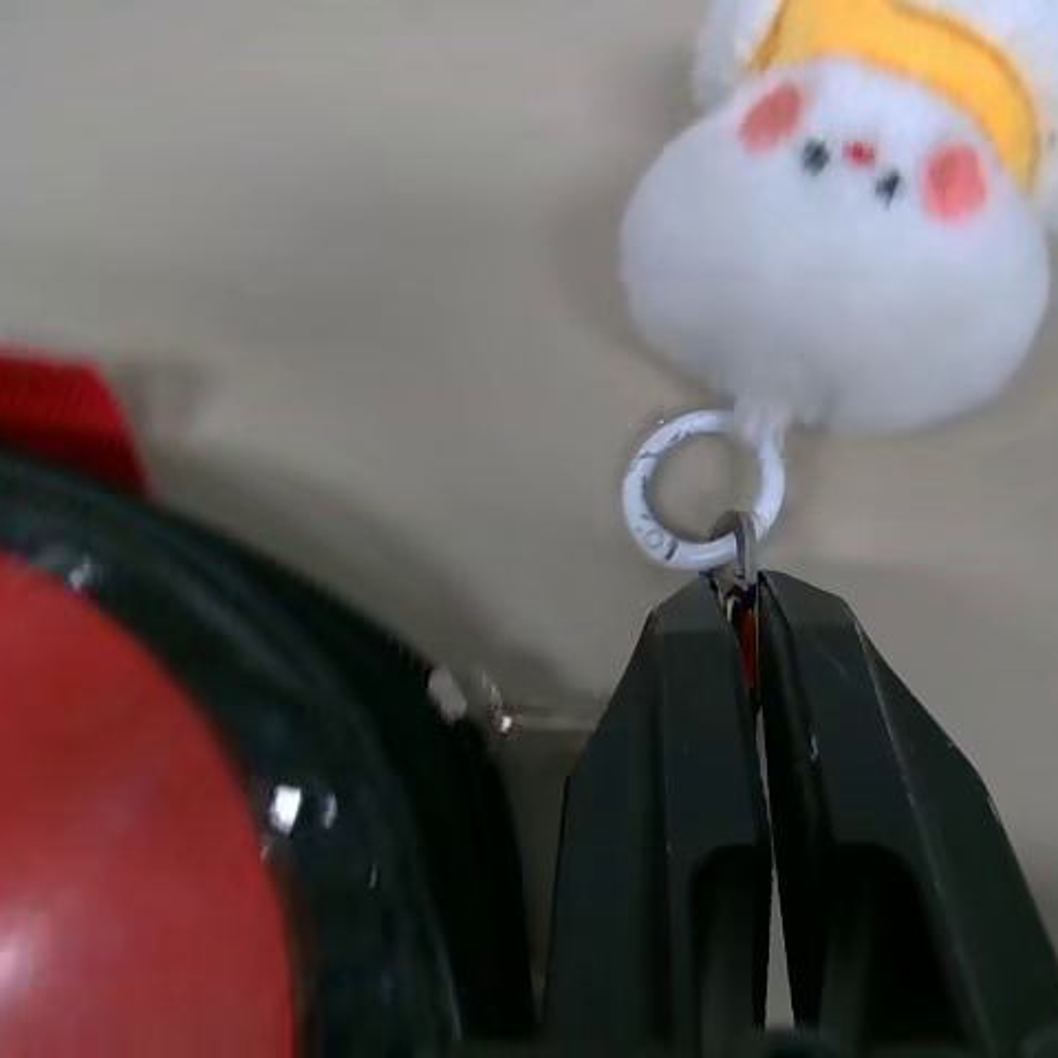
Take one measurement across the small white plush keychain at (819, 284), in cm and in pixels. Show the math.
Actual size ≈ 5.4 cm
Endpoints: (624, 284), (1048, 284)
Apparent size = 1048 - 624 = 424 px
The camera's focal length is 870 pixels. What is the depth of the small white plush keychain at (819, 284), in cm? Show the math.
Depth = focal length · actual size / apparent size = 870 · 5.4 / 424 = 11.1 cm
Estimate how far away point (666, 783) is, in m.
0.07
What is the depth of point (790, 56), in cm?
11.2
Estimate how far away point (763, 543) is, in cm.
11.7
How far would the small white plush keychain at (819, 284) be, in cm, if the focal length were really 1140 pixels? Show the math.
Depth = focal length · actual size / apparent size = 1140 · 5.4 / 424 = 14.5 cm
